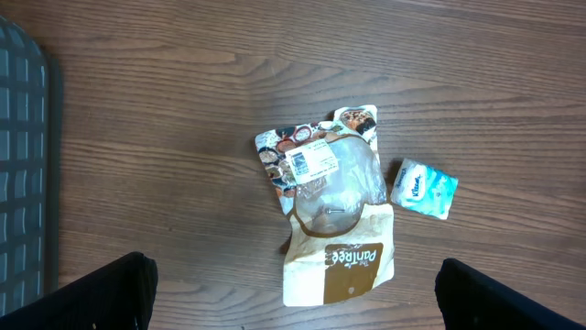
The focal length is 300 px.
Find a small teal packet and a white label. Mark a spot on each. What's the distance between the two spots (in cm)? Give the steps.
Small teal packet: at (424, 188), depth ≈ 33.3 cm
White label: at (312, 160), depth ≈ 31.7 cm
Offset in the image plane ≈ 13.0 cm
Depth offset = 33.3 − 31.7 = 1.6 cm
Straight-line distance = √(offset in the image plane² + depth offset²) = √(13.0² + 1.6²) = 13.1 cm
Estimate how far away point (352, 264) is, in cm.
32.7
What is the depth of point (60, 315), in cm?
6.1
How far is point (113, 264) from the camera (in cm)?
8.2
